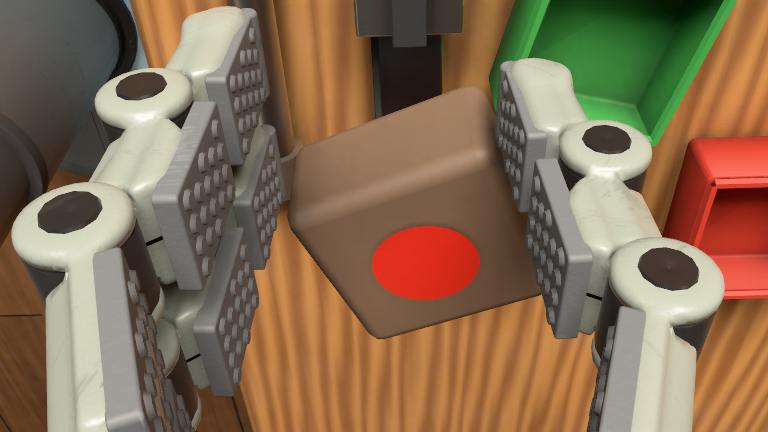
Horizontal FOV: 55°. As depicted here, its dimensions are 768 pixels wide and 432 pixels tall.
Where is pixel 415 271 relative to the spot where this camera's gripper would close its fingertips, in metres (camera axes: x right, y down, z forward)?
(0.007, 0.030, 0.021)

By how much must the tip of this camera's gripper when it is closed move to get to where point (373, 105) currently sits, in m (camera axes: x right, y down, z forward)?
(-0.006, -0.046, 0.280)

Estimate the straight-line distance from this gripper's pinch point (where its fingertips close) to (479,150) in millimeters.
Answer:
20

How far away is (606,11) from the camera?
1.251ft

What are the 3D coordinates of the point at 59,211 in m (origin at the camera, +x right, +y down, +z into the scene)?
(-0.041, -0.001, 0.092)

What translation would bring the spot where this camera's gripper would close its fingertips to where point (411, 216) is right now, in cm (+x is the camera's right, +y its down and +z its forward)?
(0.6, 1.8, 1.0)

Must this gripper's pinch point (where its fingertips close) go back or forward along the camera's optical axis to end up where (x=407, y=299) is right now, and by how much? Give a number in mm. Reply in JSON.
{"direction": "forward", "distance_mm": 29}

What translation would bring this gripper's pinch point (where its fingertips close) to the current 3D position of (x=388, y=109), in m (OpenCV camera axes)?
(0.002, -0.042, 0.267)

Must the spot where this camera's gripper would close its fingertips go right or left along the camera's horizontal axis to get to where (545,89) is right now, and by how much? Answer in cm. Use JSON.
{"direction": "right", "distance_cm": 2.9}

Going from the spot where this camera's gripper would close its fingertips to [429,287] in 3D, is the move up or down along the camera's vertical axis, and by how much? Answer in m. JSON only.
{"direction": "down", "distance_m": 0.034}

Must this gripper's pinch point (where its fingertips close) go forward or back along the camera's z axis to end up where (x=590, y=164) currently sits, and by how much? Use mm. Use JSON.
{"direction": "back", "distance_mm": 27}

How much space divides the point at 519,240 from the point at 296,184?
5.1 cm

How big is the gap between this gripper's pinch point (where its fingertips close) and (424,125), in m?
0.017

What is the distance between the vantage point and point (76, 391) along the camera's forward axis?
2.88 inches

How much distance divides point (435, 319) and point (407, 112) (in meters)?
0.051

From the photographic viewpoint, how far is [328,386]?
60.4 centimetres

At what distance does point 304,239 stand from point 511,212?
0.147 feet

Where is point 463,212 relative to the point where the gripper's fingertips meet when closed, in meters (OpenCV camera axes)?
(0.017, 0.017, 0.010)

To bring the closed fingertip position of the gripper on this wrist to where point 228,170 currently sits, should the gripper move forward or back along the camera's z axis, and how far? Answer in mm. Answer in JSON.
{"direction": "back", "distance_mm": 28}

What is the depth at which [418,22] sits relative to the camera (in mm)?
336
